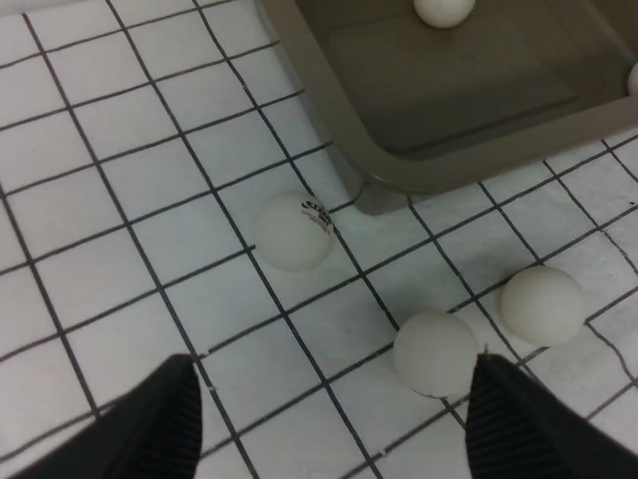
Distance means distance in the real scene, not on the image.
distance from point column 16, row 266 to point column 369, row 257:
18.0 cm
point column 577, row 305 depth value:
30.4 cm
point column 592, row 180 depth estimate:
38.4 cm
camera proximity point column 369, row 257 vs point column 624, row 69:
point column 369, row 257
